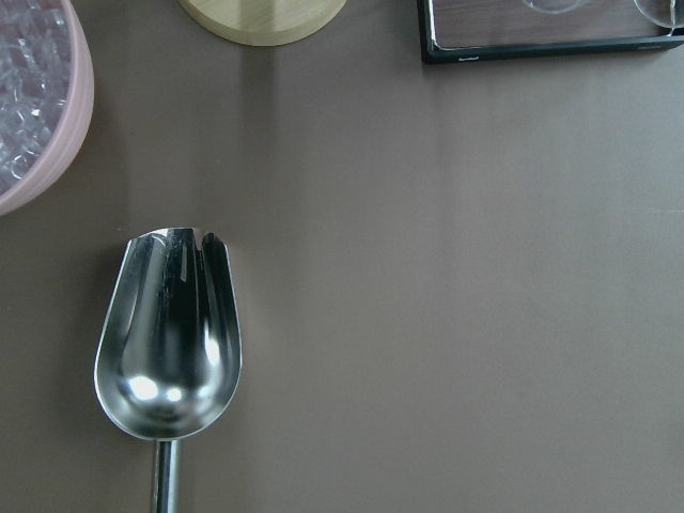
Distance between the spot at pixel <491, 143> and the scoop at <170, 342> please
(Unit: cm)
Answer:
About 28.5 cm apart.
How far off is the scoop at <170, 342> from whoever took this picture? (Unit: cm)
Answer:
About 35.1 cm from the camera.
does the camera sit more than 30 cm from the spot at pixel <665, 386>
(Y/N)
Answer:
Y
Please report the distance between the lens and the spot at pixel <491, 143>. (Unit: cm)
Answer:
Somewhere near 39.0 cm.
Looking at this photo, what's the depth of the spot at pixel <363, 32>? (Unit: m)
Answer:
It's roughly 0.384 m from the lens.
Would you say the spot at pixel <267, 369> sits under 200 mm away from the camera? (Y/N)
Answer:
N
